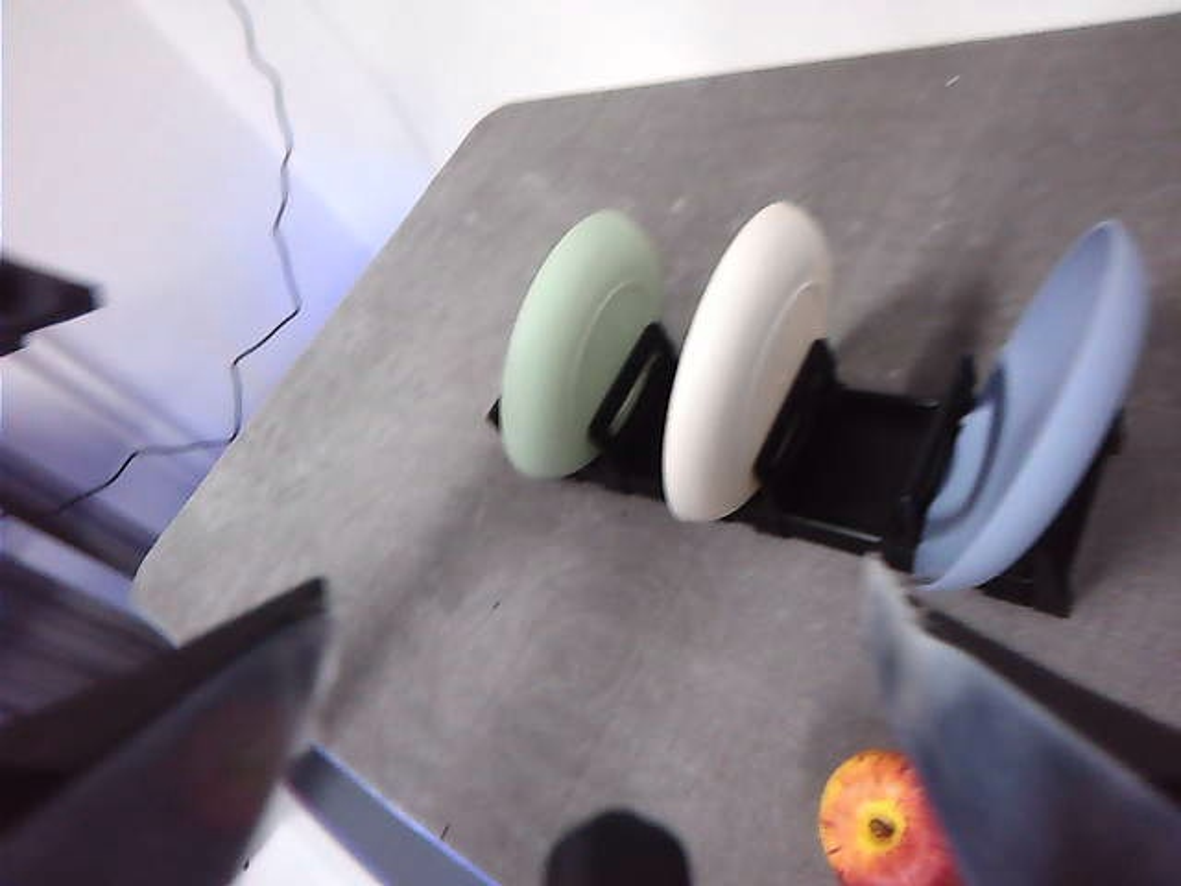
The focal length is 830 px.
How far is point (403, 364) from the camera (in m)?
0.887
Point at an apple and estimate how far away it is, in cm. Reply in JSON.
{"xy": [882, 838], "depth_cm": 5.4}
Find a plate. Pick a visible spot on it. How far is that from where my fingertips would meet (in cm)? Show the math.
Where the fingertips would meet: at (604, 600), depth ≈ 13.4 cm
Plate: at (761, 314), depth ≈ 42.9 cm
Forward = object depth - fingertip depth = 42.9 - 13.4 = 29.5 cm
Right of the fingertips ≈ 8.1 cm
Down from the fingertips ≈ -9.1 cm
Distance = √(forward² + right² + down²) = √(29.5² + 8.1² + (-9.1)²) = 31.9 cm
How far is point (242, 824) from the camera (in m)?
0.052
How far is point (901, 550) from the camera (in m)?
0.483
